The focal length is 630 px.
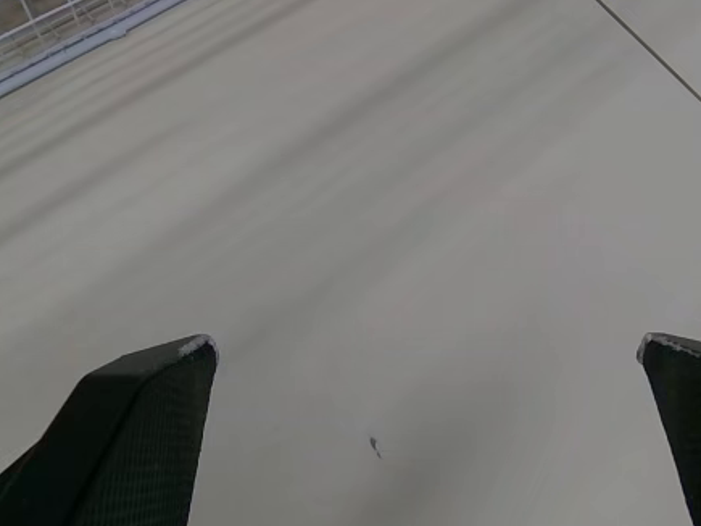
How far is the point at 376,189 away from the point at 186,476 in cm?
19.6

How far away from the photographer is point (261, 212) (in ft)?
0.865

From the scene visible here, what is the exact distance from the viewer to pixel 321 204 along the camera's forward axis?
26.7cm

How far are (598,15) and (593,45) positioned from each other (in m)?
0.023

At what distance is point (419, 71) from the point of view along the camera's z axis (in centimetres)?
30.3

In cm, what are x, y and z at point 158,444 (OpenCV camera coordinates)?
(-2.4, 2.2, 7.8)

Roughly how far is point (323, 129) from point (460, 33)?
0.094 m

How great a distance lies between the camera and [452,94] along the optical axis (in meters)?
0.298

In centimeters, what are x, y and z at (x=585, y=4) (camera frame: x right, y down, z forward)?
(12.5, -13.7, 33.3)

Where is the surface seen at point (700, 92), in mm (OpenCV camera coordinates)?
(176, -86, 311)

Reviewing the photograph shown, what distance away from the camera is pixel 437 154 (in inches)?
11.09

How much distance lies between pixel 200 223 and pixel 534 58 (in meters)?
0.182

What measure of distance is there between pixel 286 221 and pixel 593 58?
180 millimetres

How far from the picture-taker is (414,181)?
10.80 inches

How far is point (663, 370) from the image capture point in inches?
3.74

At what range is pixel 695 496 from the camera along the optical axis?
0.274 ft

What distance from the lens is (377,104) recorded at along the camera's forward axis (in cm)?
29.3

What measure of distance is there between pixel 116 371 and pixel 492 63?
27.5cm
